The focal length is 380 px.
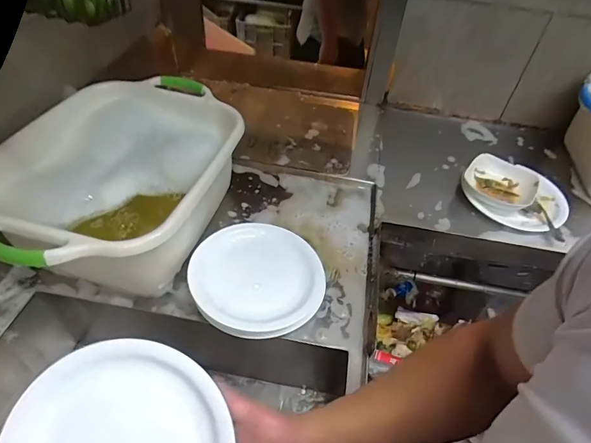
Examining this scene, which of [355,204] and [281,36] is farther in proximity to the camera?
[281,36]

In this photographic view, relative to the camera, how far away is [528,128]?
3.776 ft

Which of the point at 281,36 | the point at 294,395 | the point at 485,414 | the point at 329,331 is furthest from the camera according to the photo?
the point at 281,36

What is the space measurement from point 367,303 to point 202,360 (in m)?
0.35

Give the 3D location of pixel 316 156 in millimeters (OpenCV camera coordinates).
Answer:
(55, -166, 967)

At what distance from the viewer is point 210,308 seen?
59.0 centimetres

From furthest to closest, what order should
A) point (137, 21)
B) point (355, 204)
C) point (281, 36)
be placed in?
point (281, 36) > point (137, 21) > point (355, 204)

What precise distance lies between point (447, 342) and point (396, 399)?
0.08 m

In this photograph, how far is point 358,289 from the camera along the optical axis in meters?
0.69

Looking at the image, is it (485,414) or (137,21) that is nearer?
(485,414)

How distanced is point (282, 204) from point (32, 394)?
0.55m

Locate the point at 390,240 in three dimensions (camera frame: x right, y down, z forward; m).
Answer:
(0.203, 0.041, 0.796)

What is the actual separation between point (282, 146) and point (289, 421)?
0.70 metres

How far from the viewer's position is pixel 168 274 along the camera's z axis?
2.016 ft

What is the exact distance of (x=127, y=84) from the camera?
0.74 m

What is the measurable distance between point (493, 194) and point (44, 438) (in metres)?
0.92

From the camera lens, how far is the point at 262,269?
0.66 m

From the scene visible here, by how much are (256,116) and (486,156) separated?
59.7 centimetres

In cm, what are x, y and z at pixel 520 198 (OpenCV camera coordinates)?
(53.2, -5.3, 88.0)

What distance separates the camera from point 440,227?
813 mm

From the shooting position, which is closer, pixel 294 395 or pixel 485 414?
pixel 485 414

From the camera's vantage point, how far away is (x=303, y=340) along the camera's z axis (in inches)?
23.96

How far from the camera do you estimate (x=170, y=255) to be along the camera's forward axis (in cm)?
61.3
